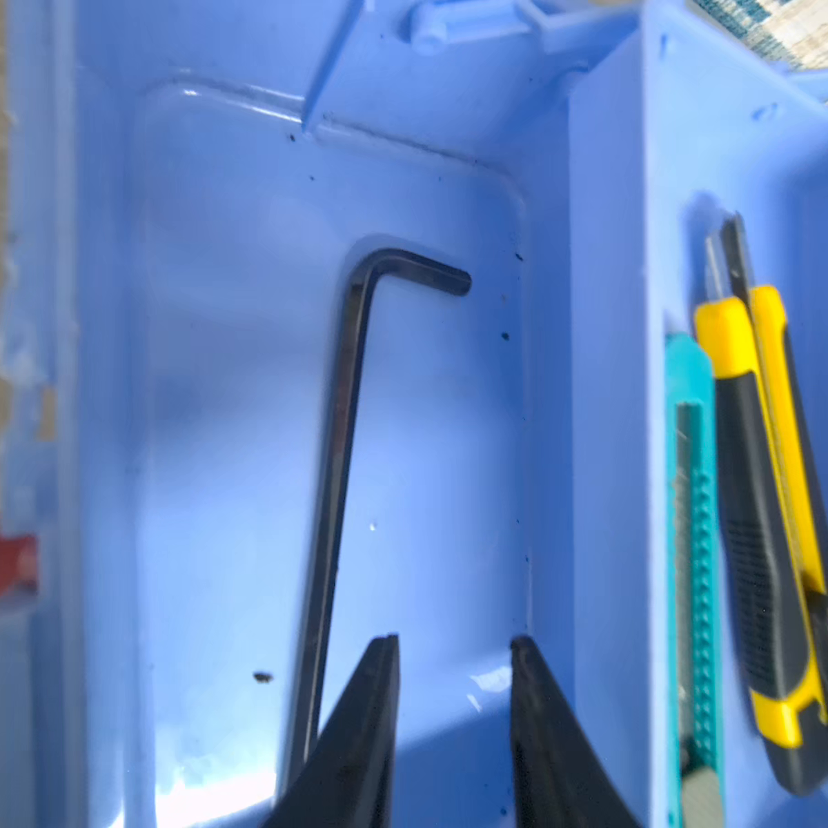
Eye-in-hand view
**If a bug swapped left and right in a detector, which object would it wrongly call the left one, the tool kit at (x=216, y=343) or the black hex key at (x=341, y=444)?**
the black hex key

**After turning this image a quarter turn clockwise, is the tool kit at (x=216, y=343) below or above the black hex key at (x=341, y=444)?**
above

